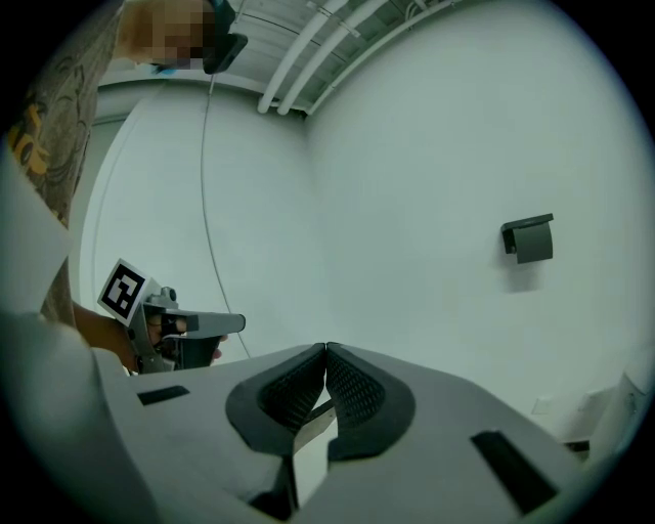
> From where this photo was taken, how far away is pixel column 410, row 182? Give it in cm. Round it. Just the number.
65
> How far away does pixel column 289, row 316 sit from the point where this was shot? Give it in cm. Round it. Just the number.
95
> how far away is pixel column 328, row 338 from the camera in this shot
Give it in cm. Round it. Just the number.
108
> Which is nearer in depth, pixel column 192, row 216 or pixel column 347, row 308?
pixel column 192, row 216
> Which is at a greater distance from the camera, pixel column 224, row 301 or pixel column 467, row 254?
pixel column 224, row 301
> For the log: distance between pixel column 410, row 182 and pixel column 192, row 216? Give it in cm. Round it. Just the number.
118
